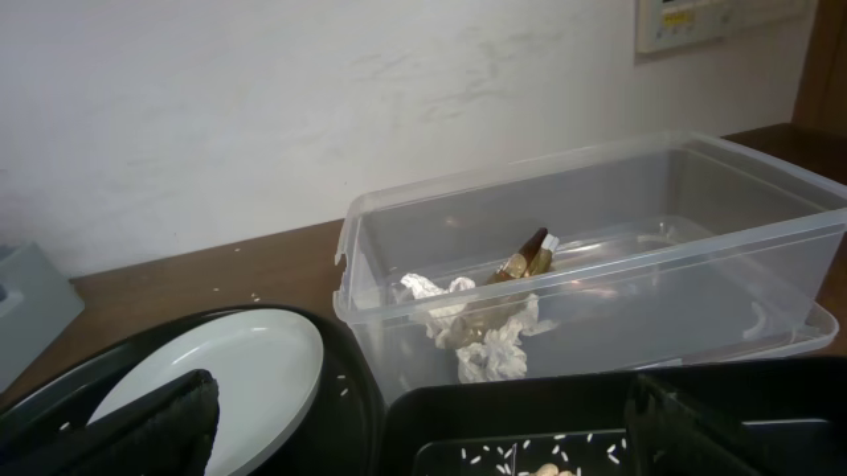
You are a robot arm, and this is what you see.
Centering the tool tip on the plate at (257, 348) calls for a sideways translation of 151 mm left.
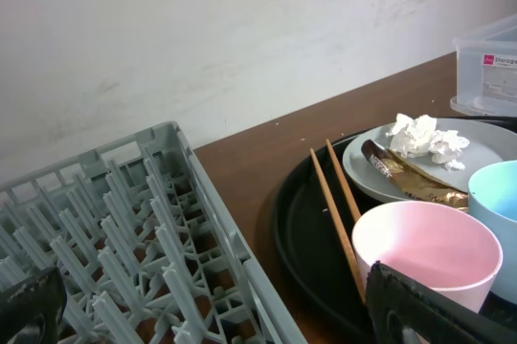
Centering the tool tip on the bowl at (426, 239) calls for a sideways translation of 144 mm right.
